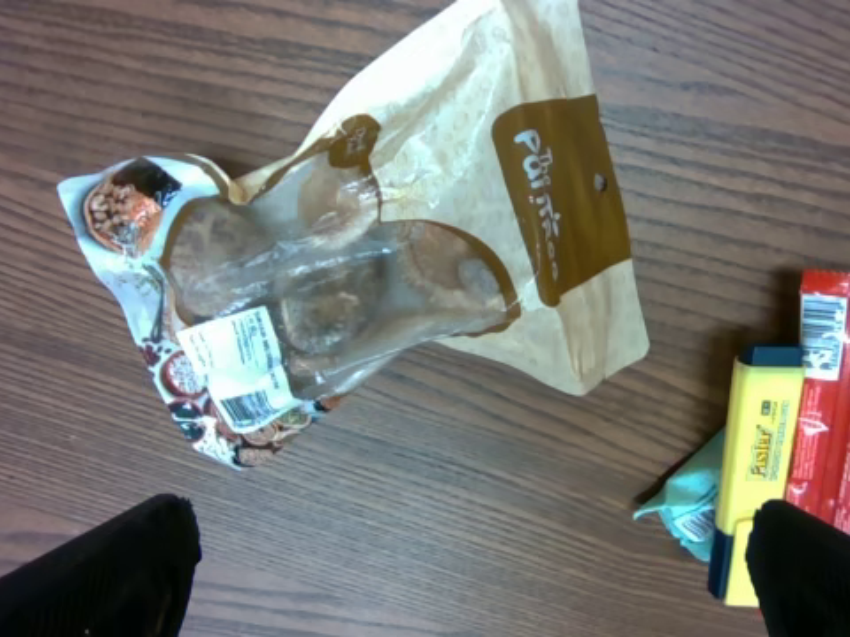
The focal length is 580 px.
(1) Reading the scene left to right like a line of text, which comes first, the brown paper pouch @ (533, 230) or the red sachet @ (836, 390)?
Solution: The brown paper pouch
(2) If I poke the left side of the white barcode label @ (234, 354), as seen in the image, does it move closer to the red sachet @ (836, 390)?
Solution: Yes
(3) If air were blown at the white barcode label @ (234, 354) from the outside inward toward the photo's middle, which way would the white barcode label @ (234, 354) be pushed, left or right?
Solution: Right
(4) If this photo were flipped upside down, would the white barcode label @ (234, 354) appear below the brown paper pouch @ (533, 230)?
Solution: No
